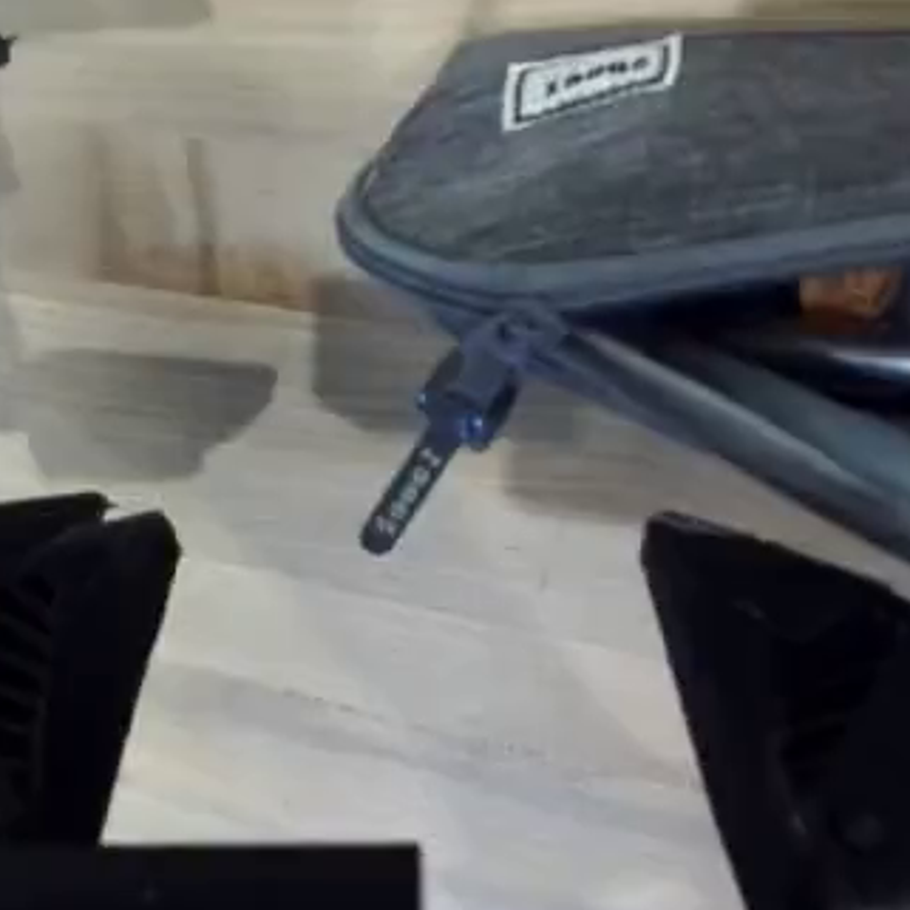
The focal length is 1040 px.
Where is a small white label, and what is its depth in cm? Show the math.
Pixel: (571, 83)
Edges: (506, 98), (679, 66)
Span in the image = sqrt((679 - 506)^2 + (98 - 66)^2) = 176 px
Real span: about 3.6 cm
Depth = focal length * real span / span in the image = 1040 * 3.6 / 176 = 21.3 cm
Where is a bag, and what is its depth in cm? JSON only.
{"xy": [627, 174], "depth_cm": 18.9}
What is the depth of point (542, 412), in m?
0.29
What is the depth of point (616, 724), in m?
0.33
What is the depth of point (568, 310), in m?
0.18
